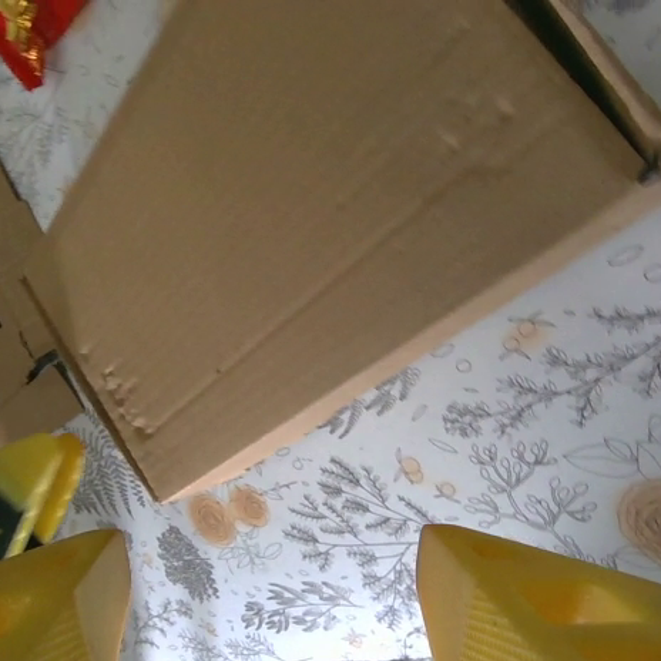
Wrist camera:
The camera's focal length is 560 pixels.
- How far forward is the red snack packet at (20, 29), measured from the fingertips along where the gripper points?
1. 29.6 cm
2. 91.4 cm
3. 16.9 cm
4. 52.0 cm
- 1. 29.6 cm
- Give the fingertip-relative position of the box at (321, 184), gripper frame.
1. right 2.0 cm, up 3.8 cm and forward 13.5 cm
2. right 2.0 cm, down 3.8 cm and forward 13.5 cm
- 1. right 2.0 cm, up 3.8 cm and forward 13.5 cm
- Horizontal and vertical move so the jaws point at the red snack packet at (20, 29)?
1. right 14.1 cm and up 10.1 cm
2. right 14.1 cm and down 10.1 cm
3. left 14.1 cm and down 10.1 cm
4. left 14.1 cm and up 10.1 cm
- 4. left 14.1 cm and up 10.1 cm
